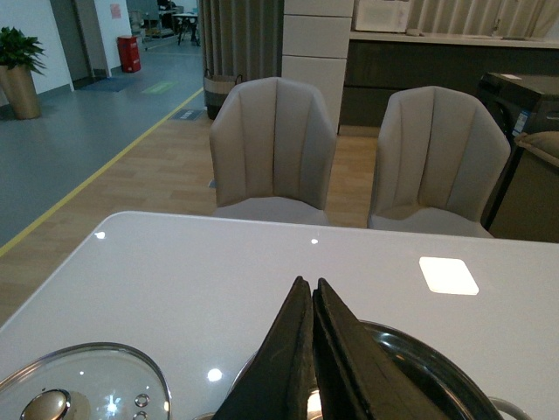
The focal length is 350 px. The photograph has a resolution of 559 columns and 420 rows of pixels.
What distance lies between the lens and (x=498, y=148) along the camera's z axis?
1235 millimetres

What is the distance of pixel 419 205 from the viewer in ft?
4.831

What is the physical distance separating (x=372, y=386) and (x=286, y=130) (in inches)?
53.04

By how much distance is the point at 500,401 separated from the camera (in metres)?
0.326

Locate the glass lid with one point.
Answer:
(83, 389)

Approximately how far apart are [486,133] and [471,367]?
3.432 ft

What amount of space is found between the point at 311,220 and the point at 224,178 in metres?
0.381

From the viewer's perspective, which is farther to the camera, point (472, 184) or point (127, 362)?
point (472, 184)

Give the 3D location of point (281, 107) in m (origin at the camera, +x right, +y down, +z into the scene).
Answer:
(0.011, -0.410, 1.324)

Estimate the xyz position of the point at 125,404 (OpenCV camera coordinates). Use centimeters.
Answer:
(-18.6, 22.9, 41.8)

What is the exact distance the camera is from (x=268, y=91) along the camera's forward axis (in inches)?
51.53

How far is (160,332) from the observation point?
51.9cm

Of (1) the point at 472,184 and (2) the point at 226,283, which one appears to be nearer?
(2) the point at 226,283

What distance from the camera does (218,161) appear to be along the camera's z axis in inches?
52.84

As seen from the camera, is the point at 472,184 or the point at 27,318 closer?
the point at 27,318

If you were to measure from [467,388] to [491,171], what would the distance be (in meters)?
1.174

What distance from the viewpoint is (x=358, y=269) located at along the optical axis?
0.653 meters

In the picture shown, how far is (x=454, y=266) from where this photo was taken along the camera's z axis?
66.4 cm
